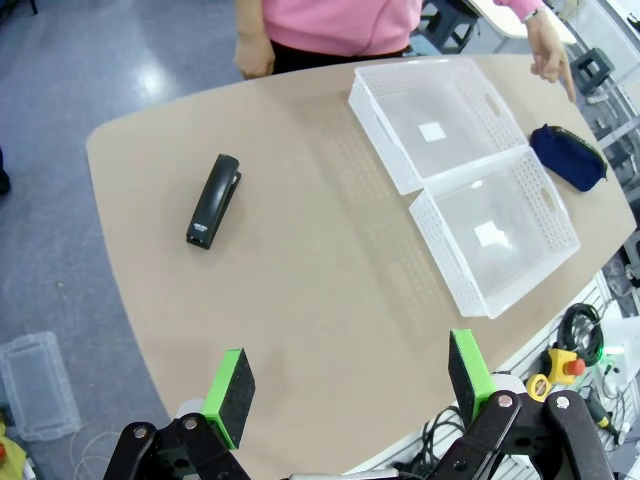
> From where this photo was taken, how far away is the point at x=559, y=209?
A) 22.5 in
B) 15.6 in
A
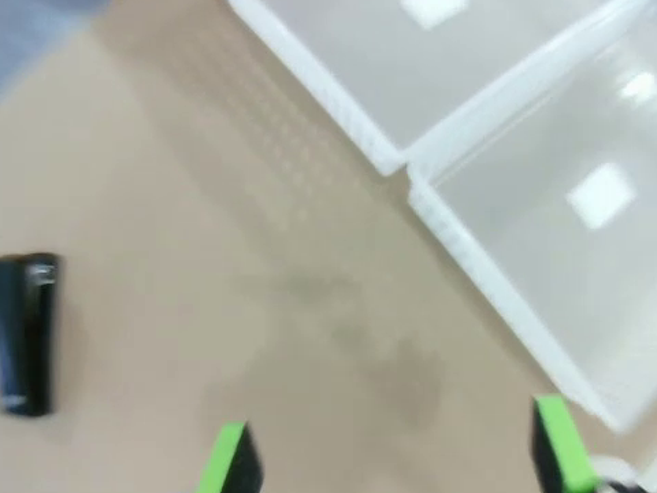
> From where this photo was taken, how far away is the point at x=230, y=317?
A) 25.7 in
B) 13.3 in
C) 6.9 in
B
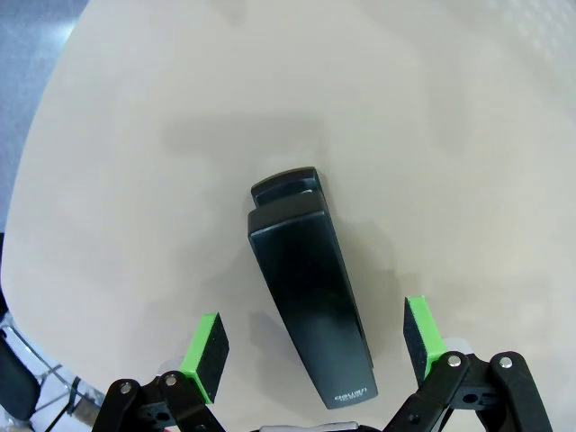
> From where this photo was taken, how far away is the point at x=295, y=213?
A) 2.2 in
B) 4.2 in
B
